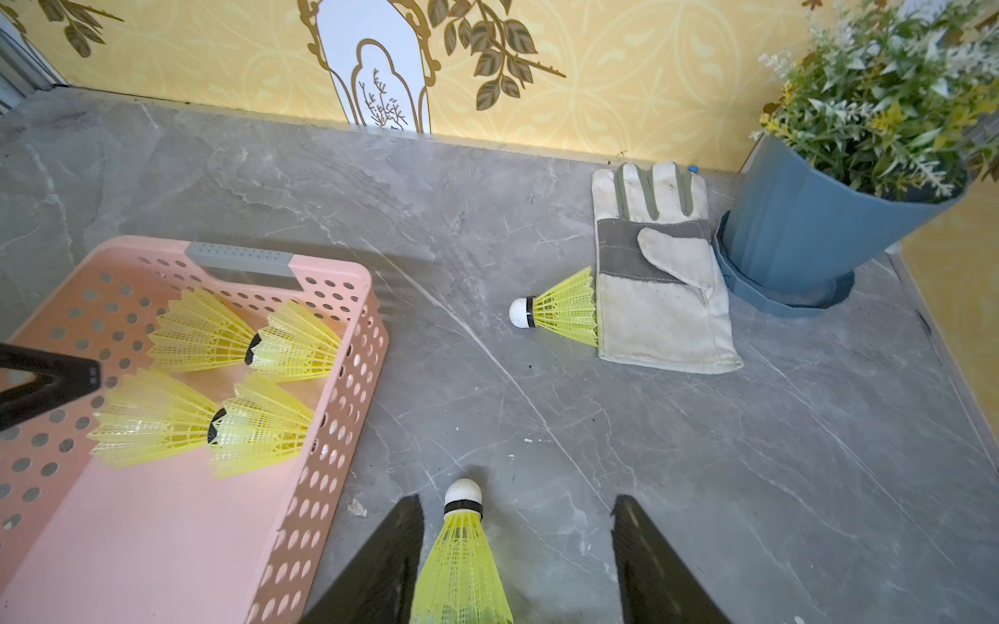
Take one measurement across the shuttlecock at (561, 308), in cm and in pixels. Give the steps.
Real size ≈ 7.8 cm
Edge pixels: (508, 312), (595, 306)
Size in pixels = √((595 − 508)² + (312 − 306)²) = 87 px
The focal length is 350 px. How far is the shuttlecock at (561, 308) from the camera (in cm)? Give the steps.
Depth = focal length × real size ÷ size in pixels = 350 × 7.8 ÷ 87 = 31.4 cm
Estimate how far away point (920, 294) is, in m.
0.406
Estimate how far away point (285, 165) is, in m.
0.442
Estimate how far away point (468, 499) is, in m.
0.240
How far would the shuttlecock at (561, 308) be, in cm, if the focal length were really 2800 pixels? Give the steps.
Depth = focal length × real size ÷ size in pixels = 2800 × 7.8 ÷ 87 = 251.0 cm
